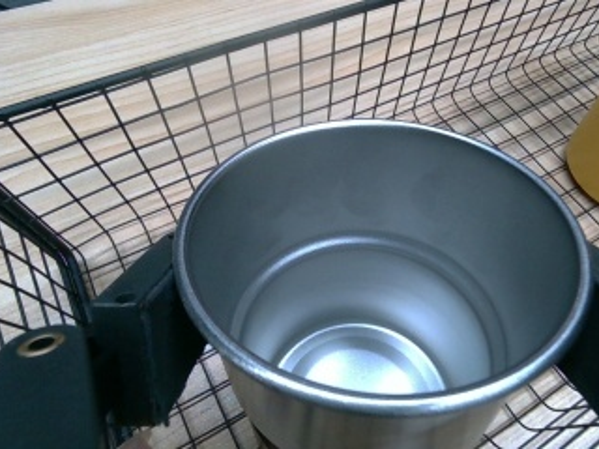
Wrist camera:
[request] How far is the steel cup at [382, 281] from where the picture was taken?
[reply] 12.2cm
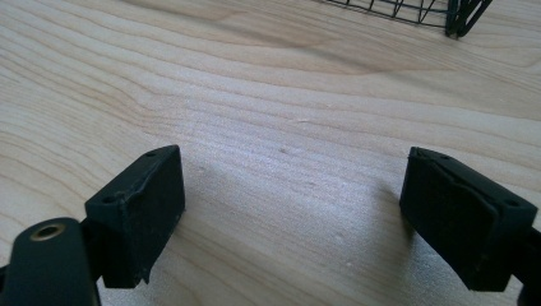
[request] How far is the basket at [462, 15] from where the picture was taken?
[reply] 13.1cm
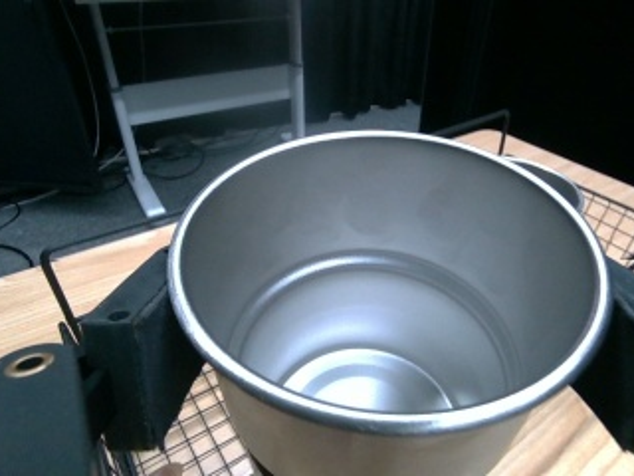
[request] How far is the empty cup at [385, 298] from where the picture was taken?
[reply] 12.2cm
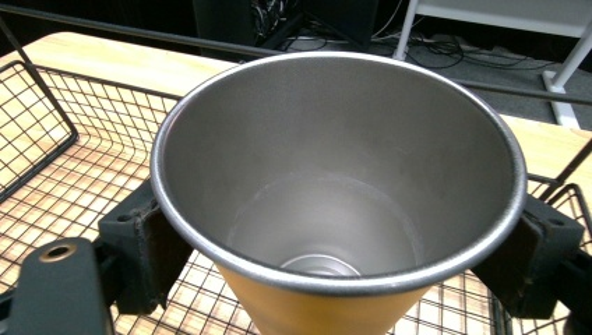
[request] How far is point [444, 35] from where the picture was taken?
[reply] 178.4cm
